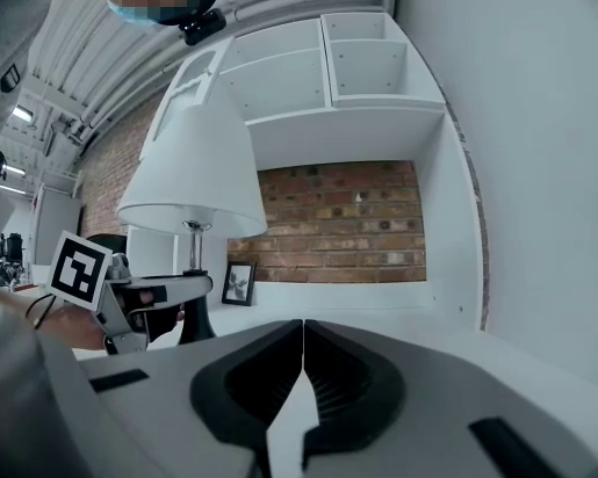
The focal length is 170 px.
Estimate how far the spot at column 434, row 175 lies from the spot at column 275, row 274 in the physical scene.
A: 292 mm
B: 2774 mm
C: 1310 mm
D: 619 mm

D

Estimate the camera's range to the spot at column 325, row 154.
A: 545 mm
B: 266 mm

A

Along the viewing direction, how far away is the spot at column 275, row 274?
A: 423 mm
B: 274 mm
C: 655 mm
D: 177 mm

C

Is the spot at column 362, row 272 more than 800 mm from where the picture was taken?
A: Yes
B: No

B

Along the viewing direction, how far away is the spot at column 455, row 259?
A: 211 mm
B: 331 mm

B

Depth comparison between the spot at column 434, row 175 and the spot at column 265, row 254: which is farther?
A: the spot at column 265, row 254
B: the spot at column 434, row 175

A

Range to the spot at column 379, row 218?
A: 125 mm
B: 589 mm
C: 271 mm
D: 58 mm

B

